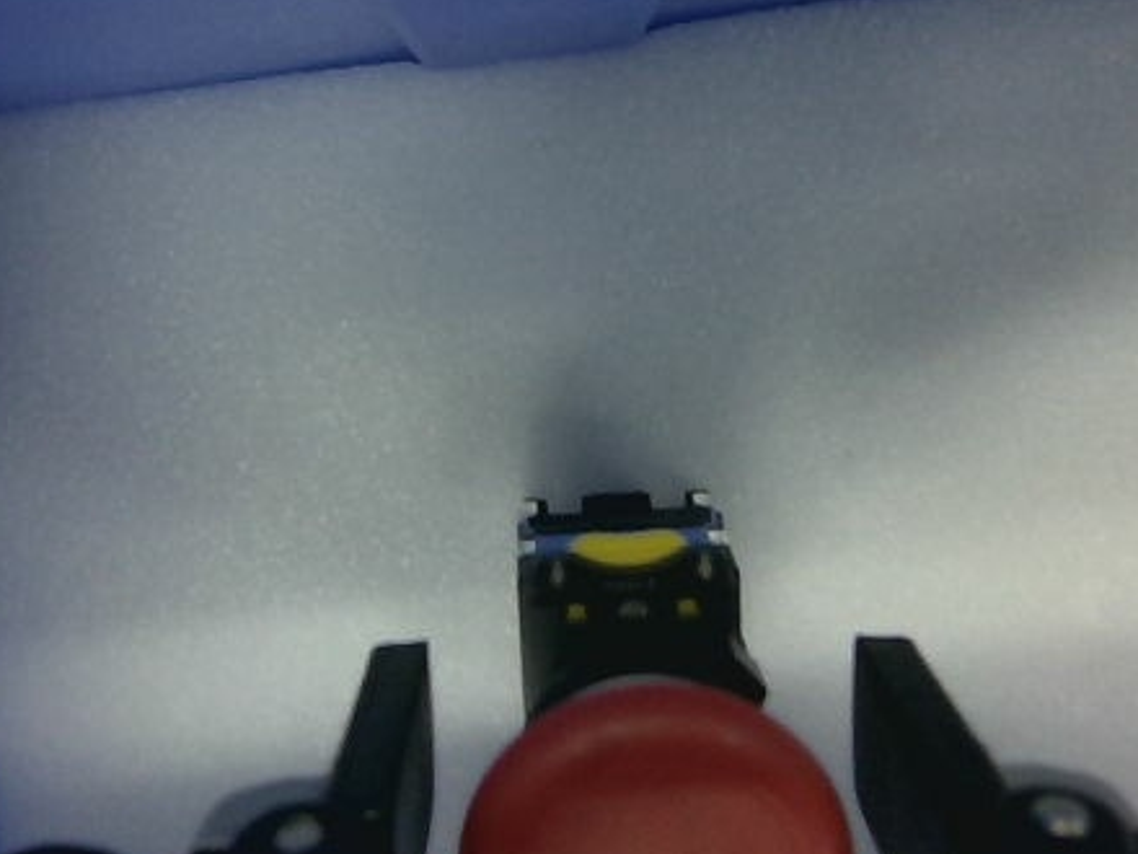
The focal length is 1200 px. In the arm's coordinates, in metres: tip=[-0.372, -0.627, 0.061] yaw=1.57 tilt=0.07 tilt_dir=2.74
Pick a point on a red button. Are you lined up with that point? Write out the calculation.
Red button: pixel (647, 800)
Where the gripper would land: (639, 705)
Offset right in the picture ≈ -0.004 m
Offset up in the picture ≈ 0.010 m (measured in the arm's xy plane; from this camera angle, the point appears below the landing spot)
Picture right, in the arm's axes = (cos(yaw), sin(yaw)) = (cos(1.57), sin(1.57)) = (0.001, 1.000)
Picture up, in the arm's axes = (-sin(yaw), cos(yaw)) = (-1.000, 0.001)
Move = offset right × picture right + offset up × picture up = -0.004 × (0.001, 1.000) + 0.010 × (-1.000, 0.001) = (-0.010, -0.004) m
Goal = tip + move = (-0.372, -0.627) + (-0.010, -0.004) = (-0.382, -0.631) m
Length of the move = √((-0.010)² + (-0.004)²) = 0.011 m
Lined up (within 0.02 m)? 0.011 < 0.02, so yes
